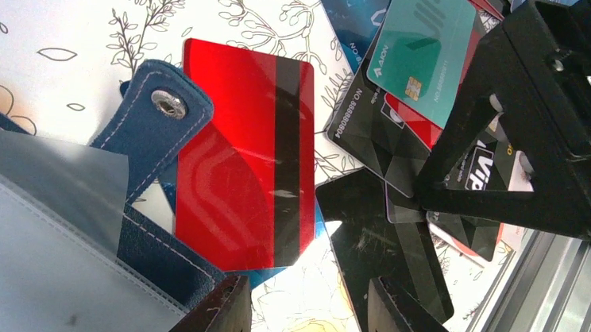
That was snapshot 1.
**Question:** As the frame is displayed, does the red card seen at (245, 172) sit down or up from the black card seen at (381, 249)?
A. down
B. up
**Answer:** B.

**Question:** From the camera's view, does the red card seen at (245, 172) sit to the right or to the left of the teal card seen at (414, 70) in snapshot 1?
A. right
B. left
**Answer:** B.

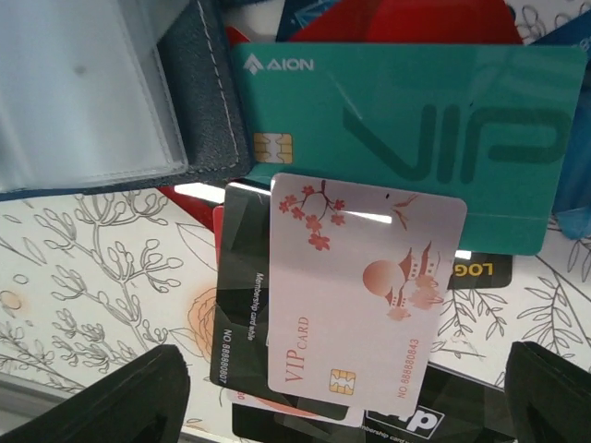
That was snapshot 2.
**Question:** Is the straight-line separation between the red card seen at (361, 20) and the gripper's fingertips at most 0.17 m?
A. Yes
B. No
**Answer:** A.

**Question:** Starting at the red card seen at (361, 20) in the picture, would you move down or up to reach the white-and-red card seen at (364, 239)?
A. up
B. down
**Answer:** B.

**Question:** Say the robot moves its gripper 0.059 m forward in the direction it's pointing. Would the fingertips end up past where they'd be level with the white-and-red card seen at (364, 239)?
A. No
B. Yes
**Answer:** B.

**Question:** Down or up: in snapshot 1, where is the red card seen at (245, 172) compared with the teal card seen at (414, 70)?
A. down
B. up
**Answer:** A.

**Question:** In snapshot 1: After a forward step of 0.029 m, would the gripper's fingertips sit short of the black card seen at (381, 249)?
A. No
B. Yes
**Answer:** B.

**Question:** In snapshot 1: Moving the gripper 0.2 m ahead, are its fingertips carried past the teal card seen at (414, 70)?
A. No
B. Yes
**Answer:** B.

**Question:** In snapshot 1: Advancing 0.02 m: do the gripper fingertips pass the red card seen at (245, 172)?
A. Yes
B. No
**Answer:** B.

